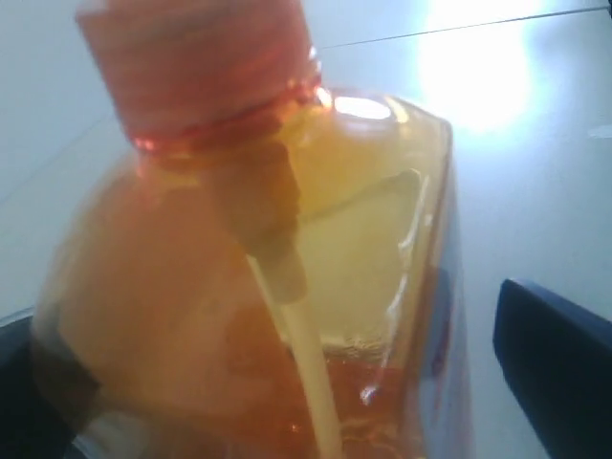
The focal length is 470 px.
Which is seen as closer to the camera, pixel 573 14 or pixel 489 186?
pixel 489 186

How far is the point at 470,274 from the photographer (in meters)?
0.304

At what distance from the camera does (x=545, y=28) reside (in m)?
0.574

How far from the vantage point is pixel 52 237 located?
18.59 inches

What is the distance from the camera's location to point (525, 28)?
1.931ft

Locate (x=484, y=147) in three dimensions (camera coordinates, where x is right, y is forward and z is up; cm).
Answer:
(15.6, 41.1, 5.3)

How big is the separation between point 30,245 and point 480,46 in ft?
1.803

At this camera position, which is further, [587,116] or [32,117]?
[32,117]

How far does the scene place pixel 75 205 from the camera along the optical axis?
514 mm

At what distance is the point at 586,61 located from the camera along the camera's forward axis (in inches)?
19.03

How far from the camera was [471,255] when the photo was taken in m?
0.317

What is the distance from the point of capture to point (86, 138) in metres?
0.667

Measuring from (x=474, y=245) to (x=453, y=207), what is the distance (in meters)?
0.043

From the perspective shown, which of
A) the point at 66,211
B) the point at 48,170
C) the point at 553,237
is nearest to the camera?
the point at 553,237

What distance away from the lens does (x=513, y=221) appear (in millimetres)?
333

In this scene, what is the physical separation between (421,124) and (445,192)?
0.379 ft

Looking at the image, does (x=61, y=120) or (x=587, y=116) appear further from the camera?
(x=61, y=120)

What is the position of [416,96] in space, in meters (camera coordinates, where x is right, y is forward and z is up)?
(0.123, 0.520, 0.124)

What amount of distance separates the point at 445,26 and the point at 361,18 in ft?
0.553

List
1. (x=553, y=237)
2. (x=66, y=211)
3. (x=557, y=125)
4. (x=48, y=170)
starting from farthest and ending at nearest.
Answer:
(x=48, y=170) > (x=66, y=211) > (x=557, y=125) > (x=553, y=237)

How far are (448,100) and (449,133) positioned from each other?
0.227ft

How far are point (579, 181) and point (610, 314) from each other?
12.3 centimetres

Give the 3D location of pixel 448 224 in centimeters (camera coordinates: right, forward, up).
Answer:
(10.5, 34.4, -1.2)
